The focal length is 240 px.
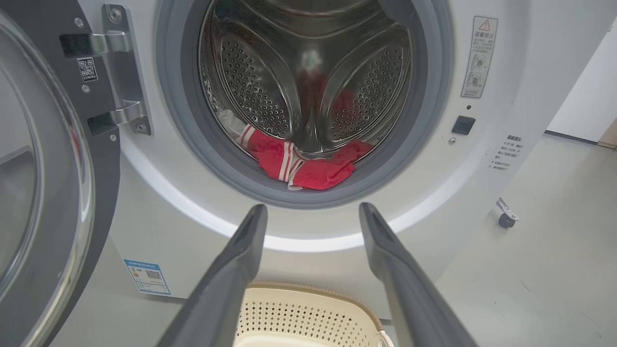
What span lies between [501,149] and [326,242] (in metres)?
0.278

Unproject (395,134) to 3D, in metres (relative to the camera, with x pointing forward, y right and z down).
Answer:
(0.304, 0.112, -0.068)

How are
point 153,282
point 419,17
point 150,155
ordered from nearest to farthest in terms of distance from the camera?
1. point 419,17
2. point 150,155
3. point 153,282

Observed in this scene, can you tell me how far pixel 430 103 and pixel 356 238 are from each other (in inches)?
9.04

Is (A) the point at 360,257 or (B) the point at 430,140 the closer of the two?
(B) the point at 430,140

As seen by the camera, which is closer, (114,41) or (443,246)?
(114,41)

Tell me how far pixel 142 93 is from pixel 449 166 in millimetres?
397

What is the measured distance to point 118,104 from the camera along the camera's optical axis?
0.894ft

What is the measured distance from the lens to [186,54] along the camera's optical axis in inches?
10.82

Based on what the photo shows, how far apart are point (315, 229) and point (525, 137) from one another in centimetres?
30.6

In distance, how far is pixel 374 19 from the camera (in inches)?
19.78

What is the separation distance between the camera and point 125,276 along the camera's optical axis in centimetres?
51.4

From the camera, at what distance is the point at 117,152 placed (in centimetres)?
26.8

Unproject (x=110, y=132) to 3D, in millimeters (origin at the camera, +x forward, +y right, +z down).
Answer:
(254, -220, -60)

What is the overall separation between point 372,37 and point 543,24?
0.370 m

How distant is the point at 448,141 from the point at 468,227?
5.89 inches

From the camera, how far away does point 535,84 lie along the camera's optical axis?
0.800ft

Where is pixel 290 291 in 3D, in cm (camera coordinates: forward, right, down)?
(43.2, -3.2, 19.3)

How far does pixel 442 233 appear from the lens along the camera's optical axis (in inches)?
14.74

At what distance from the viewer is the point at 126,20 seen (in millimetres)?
238

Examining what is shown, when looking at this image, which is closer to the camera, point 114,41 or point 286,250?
point 114,41

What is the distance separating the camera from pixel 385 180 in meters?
0.345

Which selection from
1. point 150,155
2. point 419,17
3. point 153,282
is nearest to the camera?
point 419,17
